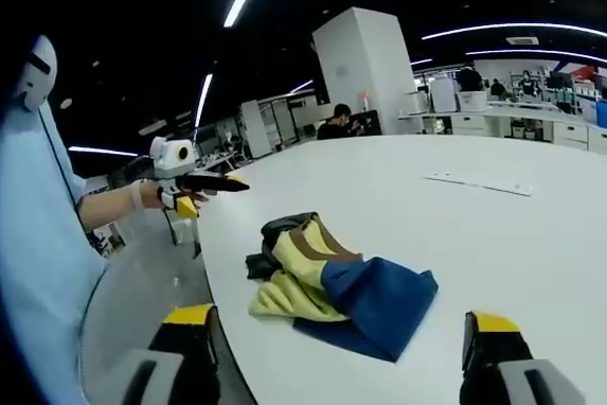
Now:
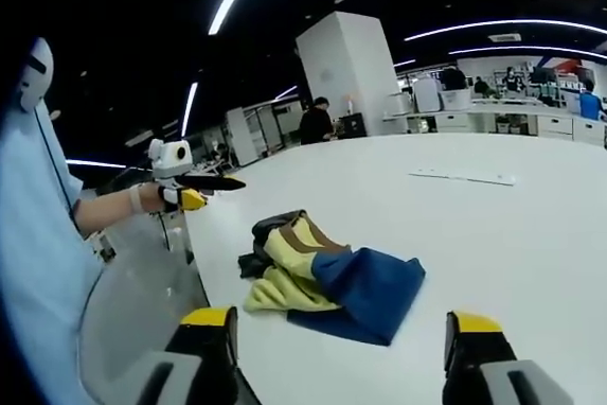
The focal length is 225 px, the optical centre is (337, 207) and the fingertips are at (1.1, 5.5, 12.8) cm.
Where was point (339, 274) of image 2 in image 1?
[349, 286]
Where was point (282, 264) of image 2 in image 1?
[291, 270]
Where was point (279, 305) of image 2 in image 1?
[285, 312]
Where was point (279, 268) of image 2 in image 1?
[287, 274]
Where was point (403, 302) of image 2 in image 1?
[413, 317]
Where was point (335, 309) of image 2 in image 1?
[343, 320]
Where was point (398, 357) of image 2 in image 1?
[406, 372]
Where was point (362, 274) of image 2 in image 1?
[373, 284]
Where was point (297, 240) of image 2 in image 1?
[307, 245]
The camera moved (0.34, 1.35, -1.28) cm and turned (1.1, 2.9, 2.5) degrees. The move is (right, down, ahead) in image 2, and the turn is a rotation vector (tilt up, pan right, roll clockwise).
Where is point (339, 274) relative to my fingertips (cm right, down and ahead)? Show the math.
Same point in image 1: (349, 286)
Lens distortion: too large to triangulate
Depth by eye ~ 24.5 cm
Right of the camera ~ 0.2 cm
Down from the camera ~ 7.6 cm
From the fingertips = (right, down, depth) - fingertips = (0.2, 7.6, 24.5) - (1.1, 5.5, 12.8) = (-0.9, 2.1, 11.7) cm
Between the fingers? no
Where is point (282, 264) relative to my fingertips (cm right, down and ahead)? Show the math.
Same point in image 1: (291, 270)
Lens distortion: small
Without the rotation = (291, 270) rotated by (-1.1, -2.9, -2.5) degrees = (282, 278)
Parallax in y = 278 - 264 = 14 px
Pixels from centre = 278 - 207 = 71 px
Depth = (focal length * move down - pixels from centre * move ahead) / parallax = (225 * 1.35 - 71 * (-1.28)) / 14 = (303.75 - (-90.88)) / 14 = 394.63 / 14 = 28.2 cm
Right of the camera ~ -7.2 cm
Down from the camera ~ 7.5 cm
From the fingertips = (right, down, depth) - fingertips = (-7.2, 7.5, 28.2) - (1.1, 5.5, 12.8) = (-8.3, 2.0, 15.4) cm
Between the fingers? no
